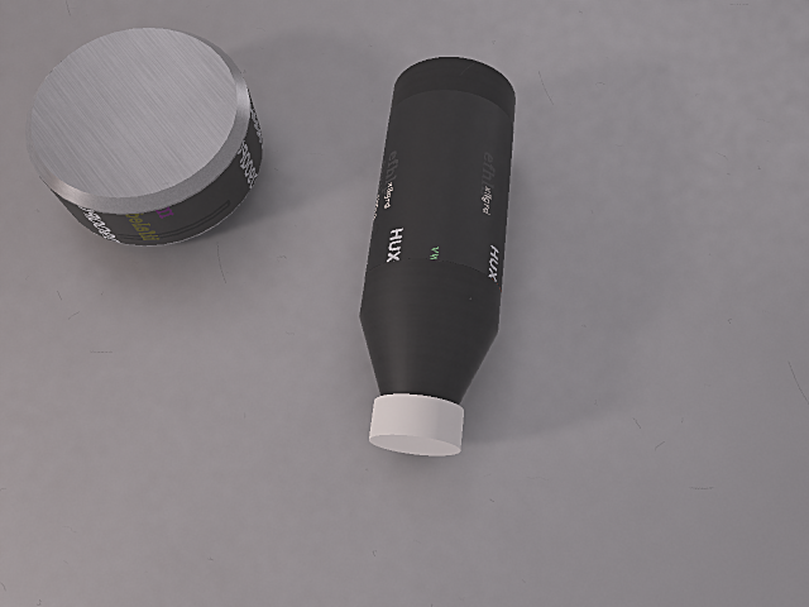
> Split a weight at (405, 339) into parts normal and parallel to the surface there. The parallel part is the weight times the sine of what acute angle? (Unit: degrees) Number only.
30
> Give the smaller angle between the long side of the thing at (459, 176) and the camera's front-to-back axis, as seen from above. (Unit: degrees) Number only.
7
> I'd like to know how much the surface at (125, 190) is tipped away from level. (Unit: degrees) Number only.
1
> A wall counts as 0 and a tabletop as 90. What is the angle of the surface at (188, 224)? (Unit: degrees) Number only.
0
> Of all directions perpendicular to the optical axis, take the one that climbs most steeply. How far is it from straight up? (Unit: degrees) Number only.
68
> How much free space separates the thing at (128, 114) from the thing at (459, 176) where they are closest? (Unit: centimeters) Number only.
5
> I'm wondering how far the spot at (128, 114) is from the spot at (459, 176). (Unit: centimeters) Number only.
13
